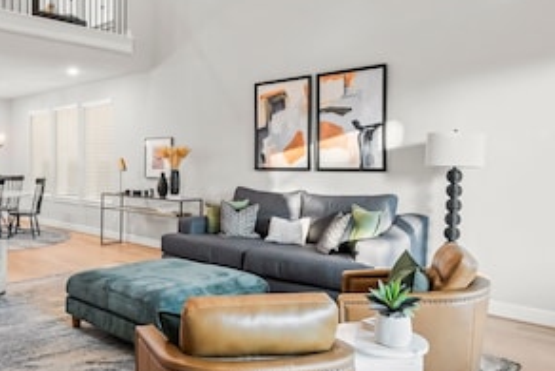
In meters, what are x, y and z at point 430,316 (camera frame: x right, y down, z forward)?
(0.69, 0.62, 2.76)

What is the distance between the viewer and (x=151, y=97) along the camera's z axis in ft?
23.9

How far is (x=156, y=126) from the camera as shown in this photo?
23.5 ft

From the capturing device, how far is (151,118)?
23.8ft

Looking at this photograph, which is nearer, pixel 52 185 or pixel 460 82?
pixel 460 82

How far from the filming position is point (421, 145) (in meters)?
5.06

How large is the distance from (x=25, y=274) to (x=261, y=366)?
4385 mm

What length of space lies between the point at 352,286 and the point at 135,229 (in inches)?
192

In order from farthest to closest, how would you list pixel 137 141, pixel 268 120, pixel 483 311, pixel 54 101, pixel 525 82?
pixel 54 101
pixel 137 141
pixel 268 120
pixel 525 82
pixel 483 311

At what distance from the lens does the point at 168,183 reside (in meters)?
6.83

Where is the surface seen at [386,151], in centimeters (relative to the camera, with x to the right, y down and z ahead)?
(96, -34, 526)

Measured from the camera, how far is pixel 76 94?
858cm

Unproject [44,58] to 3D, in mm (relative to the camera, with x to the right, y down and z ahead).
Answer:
(-2988, -1642, 6166)

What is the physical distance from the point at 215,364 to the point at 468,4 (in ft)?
13.7

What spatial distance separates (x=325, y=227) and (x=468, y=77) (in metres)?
1.73

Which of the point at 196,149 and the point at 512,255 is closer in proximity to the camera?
the point at 512,255

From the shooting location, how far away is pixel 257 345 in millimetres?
1635

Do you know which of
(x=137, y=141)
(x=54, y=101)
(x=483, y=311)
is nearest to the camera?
(x=483, y=311)

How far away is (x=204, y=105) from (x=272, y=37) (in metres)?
1.27

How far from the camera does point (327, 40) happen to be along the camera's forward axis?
5583 millimetres

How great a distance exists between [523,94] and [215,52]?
3.40 m

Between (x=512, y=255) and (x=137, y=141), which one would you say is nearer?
(x=512, y=255)

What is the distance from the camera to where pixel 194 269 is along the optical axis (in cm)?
382
